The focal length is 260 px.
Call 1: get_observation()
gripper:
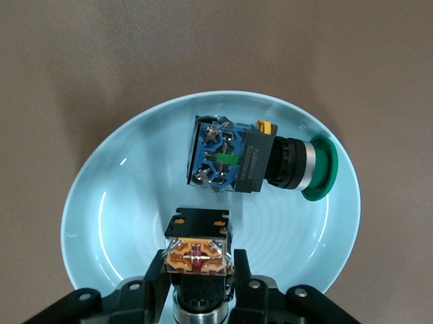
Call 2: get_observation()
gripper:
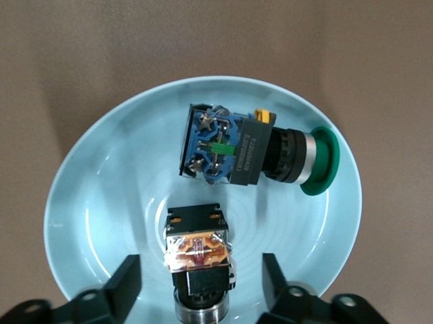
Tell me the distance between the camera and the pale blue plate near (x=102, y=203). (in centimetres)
about 15.2 cm
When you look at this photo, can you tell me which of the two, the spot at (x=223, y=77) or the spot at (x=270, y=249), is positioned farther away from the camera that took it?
the spot at (x=270, y=249)
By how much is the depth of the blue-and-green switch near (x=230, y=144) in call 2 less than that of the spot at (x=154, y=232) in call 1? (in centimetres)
4.8 cm
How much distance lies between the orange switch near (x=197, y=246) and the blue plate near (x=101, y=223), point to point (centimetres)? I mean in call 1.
about 6.7 cm
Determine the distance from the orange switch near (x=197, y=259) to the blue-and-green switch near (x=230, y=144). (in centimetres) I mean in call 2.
about 6.6 cm
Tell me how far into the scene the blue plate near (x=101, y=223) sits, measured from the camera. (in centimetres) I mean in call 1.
about 16.2 cm
